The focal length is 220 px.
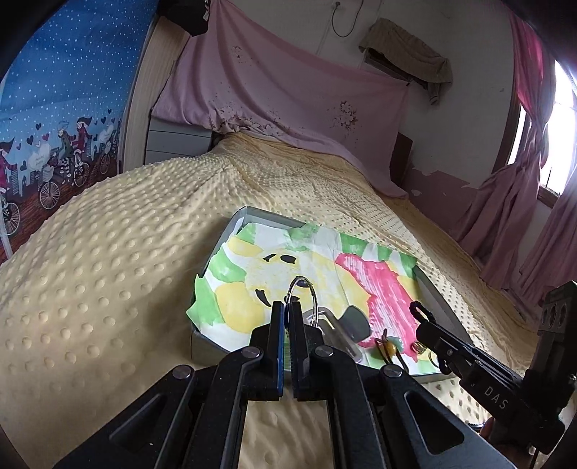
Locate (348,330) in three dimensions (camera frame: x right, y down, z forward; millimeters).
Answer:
(54, 67, 177)

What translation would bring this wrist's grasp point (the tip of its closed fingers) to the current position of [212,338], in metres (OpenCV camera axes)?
(-0.053, 0.030, 0.021)

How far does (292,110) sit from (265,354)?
5.081ft

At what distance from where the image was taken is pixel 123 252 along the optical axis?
7.34 inches

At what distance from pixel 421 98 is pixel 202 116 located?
5.747 feet

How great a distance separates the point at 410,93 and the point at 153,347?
2.157 m

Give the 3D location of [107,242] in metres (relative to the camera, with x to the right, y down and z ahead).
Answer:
(-0.191, -0.009, 0.184)

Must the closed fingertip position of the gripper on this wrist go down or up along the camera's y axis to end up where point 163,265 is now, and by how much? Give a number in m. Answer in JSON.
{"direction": "up", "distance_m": 0.021}

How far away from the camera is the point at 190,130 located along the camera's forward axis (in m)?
1.039

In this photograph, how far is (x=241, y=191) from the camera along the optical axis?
444 mm

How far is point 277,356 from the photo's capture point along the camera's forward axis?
7.8 cm

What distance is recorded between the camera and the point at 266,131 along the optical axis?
114.4cm

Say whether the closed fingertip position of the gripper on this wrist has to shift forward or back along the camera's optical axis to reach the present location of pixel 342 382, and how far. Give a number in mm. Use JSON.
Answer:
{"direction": "back", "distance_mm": 70}

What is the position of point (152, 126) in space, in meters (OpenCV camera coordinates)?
(-0.778, -0.737, 0.985)

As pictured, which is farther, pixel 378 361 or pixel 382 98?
pixel 382 98

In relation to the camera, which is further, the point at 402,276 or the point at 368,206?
the point at 368,206

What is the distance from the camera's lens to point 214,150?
951 millimetres

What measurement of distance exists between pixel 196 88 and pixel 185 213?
1.191 meters

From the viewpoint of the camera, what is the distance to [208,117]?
1.013 meters

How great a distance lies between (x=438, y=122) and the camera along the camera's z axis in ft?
4.062

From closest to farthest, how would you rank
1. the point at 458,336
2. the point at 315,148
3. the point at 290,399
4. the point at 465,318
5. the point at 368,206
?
the point at 290,399 < the point at 458,336 < the point at 465,318 < the point at 368,206 < the point at 315,148

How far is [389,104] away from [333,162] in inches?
35.74

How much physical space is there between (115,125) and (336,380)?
1.104 m

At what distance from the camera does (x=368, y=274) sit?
0.346m

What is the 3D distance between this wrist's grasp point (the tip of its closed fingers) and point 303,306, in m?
0.109

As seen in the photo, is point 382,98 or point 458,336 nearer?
point 458,336

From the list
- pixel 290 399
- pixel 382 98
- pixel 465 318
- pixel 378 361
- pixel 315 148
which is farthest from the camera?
pixel 382 98
